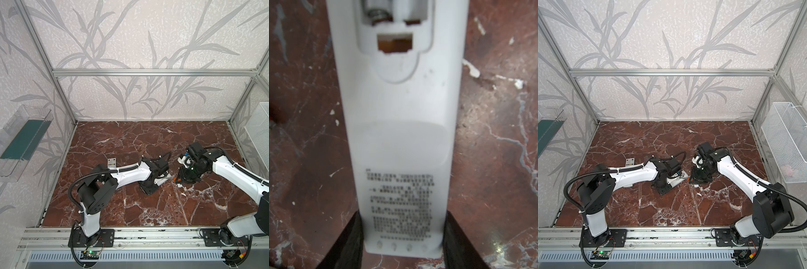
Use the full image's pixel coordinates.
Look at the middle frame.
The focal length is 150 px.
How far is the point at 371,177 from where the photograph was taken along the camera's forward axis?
0.07 metres

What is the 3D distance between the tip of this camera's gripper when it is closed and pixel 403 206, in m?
0.03

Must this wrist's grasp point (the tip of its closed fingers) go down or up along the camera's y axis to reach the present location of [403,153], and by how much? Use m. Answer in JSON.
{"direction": "up", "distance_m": 0.043}

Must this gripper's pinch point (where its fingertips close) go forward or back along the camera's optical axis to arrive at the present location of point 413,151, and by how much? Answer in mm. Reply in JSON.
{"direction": "back", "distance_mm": 29}

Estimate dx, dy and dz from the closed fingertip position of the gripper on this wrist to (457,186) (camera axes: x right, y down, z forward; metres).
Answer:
(0.037, -0.018, 0.007)

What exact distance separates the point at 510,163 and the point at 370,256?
0.479ft

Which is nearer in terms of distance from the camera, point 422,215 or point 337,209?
point 422,215

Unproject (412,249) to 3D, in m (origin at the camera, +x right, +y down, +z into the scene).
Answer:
(0.005, 0.062, 0.087)

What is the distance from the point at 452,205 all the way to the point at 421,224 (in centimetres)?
4.0

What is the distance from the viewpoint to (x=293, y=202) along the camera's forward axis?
0.404ft

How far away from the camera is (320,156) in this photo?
3.97 inches

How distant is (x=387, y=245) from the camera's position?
87 mm

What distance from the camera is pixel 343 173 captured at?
0.11 metres

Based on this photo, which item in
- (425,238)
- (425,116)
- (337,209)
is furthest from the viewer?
(337,209)

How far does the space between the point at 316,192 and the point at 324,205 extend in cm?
1.3

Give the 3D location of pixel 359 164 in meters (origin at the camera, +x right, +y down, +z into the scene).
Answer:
(-0.020, 0.013, 0.070)

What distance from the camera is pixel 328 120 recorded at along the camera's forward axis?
0.09 meters

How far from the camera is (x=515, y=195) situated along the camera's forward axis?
0.10 m

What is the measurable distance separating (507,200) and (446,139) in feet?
0.25

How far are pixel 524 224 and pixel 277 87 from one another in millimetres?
182

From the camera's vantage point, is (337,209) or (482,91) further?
(337,209)

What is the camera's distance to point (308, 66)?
7.8cm

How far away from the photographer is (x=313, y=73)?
0.258 ft

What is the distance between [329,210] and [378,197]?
74 mm

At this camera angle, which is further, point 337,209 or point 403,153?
point 337,209

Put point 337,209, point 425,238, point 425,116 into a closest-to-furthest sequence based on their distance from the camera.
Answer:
point 425,116 < point 425,238 < point 337,209

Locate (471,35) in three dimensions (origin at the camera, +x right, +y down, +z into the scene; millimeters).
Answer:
(30, -41, 66)
